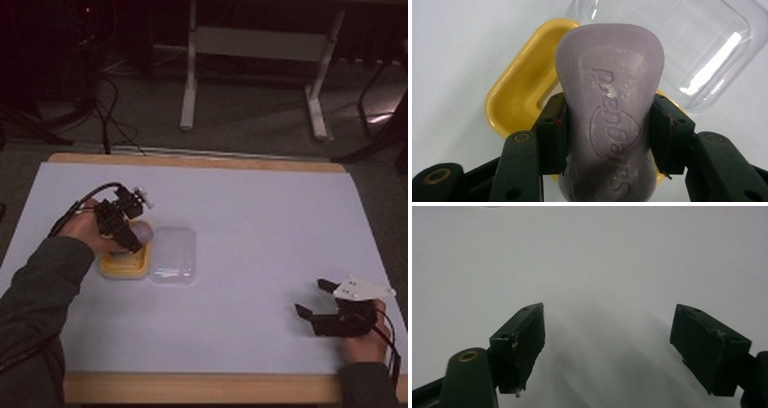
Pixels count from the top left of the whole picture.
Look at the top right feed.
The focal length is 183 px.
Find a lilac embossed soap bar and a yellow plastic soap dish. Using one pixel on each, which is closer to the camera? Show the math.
Lilac embossed soap bar: pixel (609, 104), depth ≈ 7.0 cm
Yellow plastic soap dish: pixel (518, 95), depth ≈ 14.2 cm
Depths: 7.0 < 14.2
Closer: lilac embossed soap bar
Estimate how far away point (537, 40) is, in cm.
11.9
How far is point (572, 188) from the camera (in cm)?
7.8
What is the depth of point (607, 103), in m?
0.07
